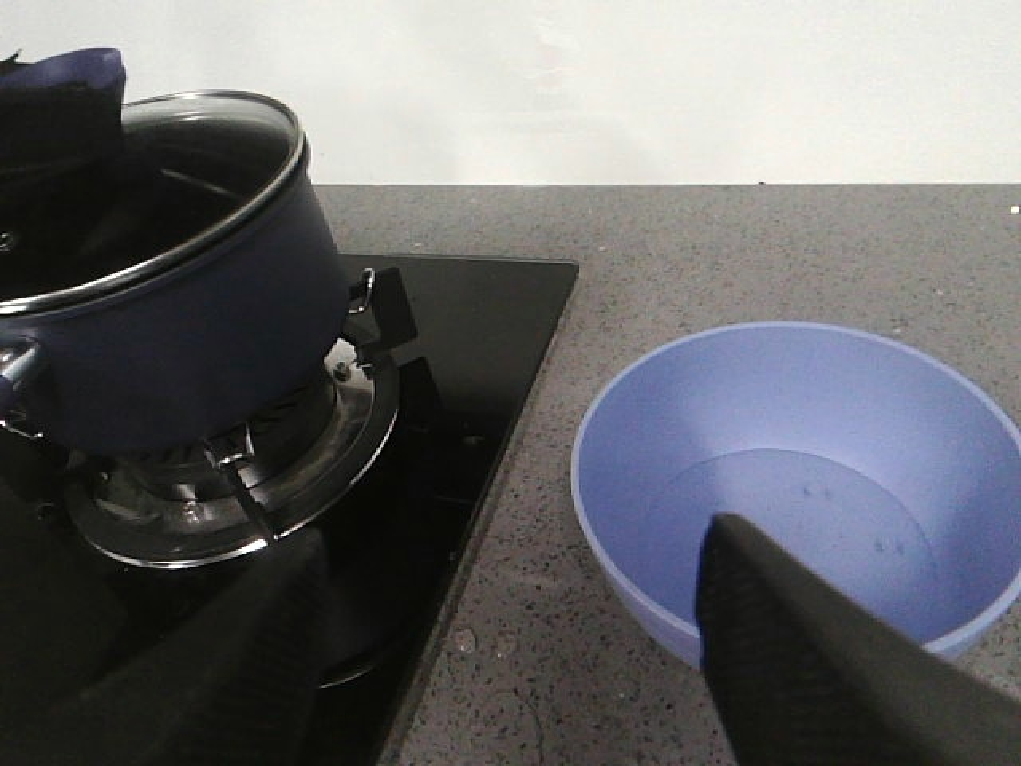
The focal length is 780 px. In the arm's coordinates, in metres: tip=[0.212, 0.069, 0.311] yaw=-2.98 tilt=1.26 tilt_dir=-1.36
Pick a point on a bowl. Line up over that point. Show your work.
Bowl: pixel (863, 454)
Going straight down, the gripper lands: below the image
Gap right in the image ≈ 0.116 m
Gap up in the image ≈ 0.151 m
Image right, in the arm's axes = (cos(yaw), sin(yaw)) = (cos(-2.98), sin(-2.98)) = (-0.987, -0.161)
Image up, in the arm's axes = (-sin(yaw), cos(yaw)) = (0.161, -0.987)
Move = gap right × image right + gap up × image up = 0.116 × (-0.987, -0.161) + 0.151 × (0.161, -0.987) = (-0.090, -0.168) m
Target = tip + move = (0.212, 0.069) + (-0.090, -0.168) = (0.122, -0.099) m
Distance to move = √((-0.090)² + (-0.168)²) = 0.191 m
Lined up before moving (within 0.02 m)? 0.191 ≥ 0.02, so no
